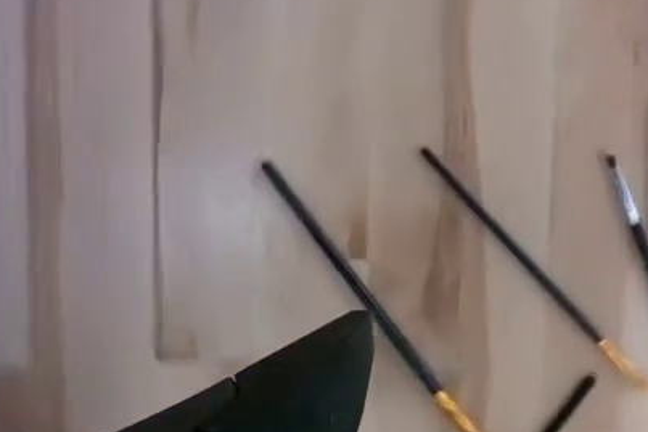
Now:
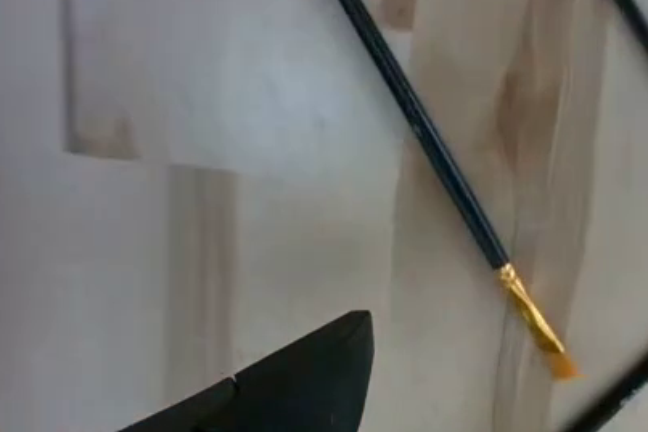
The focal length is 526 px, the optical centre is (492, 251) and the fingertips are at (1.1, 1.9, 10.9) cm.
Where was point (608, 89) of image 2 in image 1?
[489, 276]
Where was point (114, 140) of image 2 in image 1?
[187, 348]
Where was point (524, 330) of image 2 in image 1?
out of view
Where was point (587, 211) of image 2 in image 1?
[487, 350]
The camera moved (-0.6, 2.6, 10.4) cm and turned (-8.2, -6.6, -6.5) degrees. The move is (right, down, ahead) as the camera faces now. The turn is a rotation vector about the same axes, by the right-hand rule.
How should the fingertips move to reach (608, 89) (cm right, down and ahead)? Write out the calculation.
Match in image 1: (489, 276)
Lens distortion: small
Corrected for the turn = (489, 276) rotated by (8.2, 6.6, 6.5) degrees = (551, 204)
Disparity in y = 204 − 89 = 115 px
Pixels from centre = 204 − 251 = -47 px
Depth = (focal length × move down − pixels from centre × move ahead) ÷ disparity = (526 × 2.6 − (-47) × 10.4) ÷ 115 = (1367.6 − (-488.8)) ÷ 115 = 1856.4 ÷ 115 = 16.1 cm
Right of the camera = (x − centre x) × depth ÷ focal length = (608 − 492) × 16.1 ÷ 526 = 3.6 cm
Down from the camera = (y − centre y) × depth ÷ focal length = (89 − 251) × 16.1 ÷ 526 = -5.0 cm
Offset = (right, down, depth) − fingertips = (3.6, -5.0, 16.1) − (1.1, 1.9, 10.9) = (2.5, -6.9, 5.2) cm
Between the fingers? no
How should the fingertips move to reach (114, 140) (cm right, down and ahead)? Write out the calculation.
Match in image 1: (187, 348)
Lens distortion: small
Corrected for the turn = (187, 348) rotated by (8.2, 6.6, 6.5) degrees = (262, 239)
Disparity in x = 262 − 114 = 148 px
Pixels from centre = 262 − 492 = -230 px
Depth = (focal length × move right − pixels from centre × move ahead) ÷ disparity = (526 × (-0.6) − (-230) × 10.4) ÷ 148 = (-315.6 − (-2392)) ÷ 148 = 2076.4 ÷ 148 = 14.0 cm
Right of the camera = (x − centre x) × depth ÷ focal length = (114 − 492) × 14.0 ÷ 526 = -10.1 cm
Down from the camera = (y − centre y) × depth ÷ focal length = (140 − 251) × 14.0 ÷ 526 = -3.0 cm
Offset = (right, down, depth) − fingertips = (-10.1, -3.0, 14.0) − (1.1, 1.9, 10.9) = (-11.2, -4.9, 3.1) cm
Between the fingers? no
